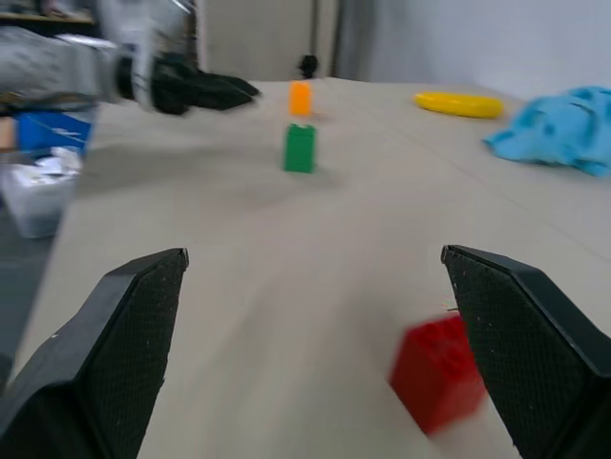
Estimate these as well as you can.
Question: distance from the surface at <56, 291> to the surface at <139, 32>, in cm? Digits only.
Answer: 25.9

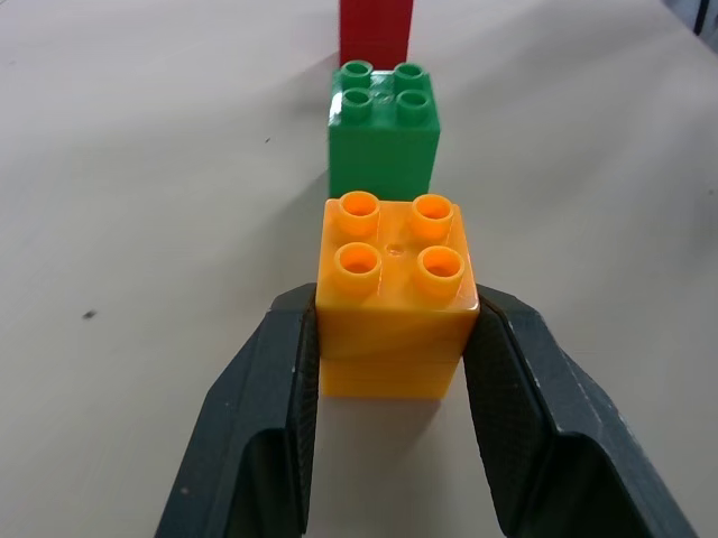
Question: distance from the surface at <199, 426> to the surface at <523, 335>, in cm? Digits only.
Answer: 5.1

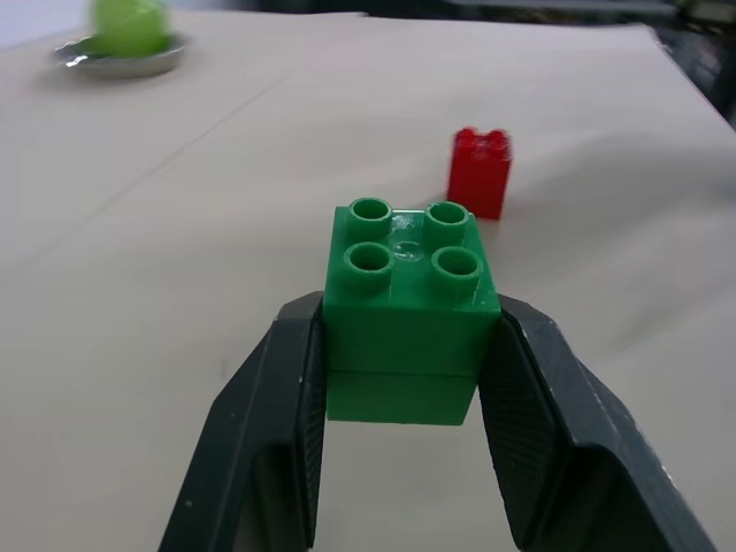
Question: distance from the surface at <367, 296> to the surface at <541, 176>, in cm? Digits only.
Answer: 25.1

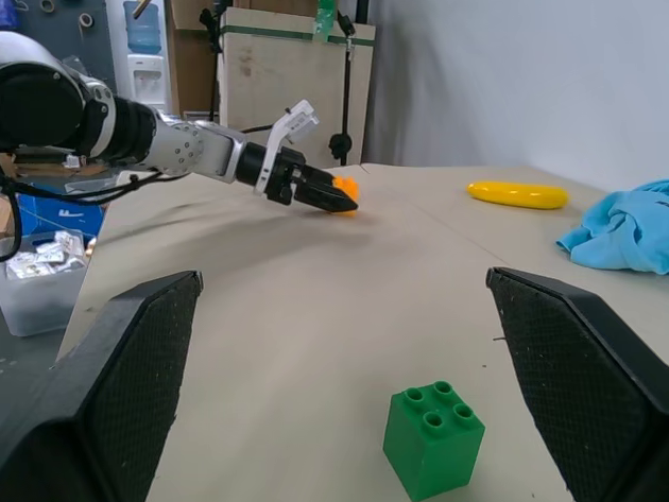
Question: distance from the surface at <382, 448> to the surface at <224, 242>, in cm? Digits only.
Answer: 27.2

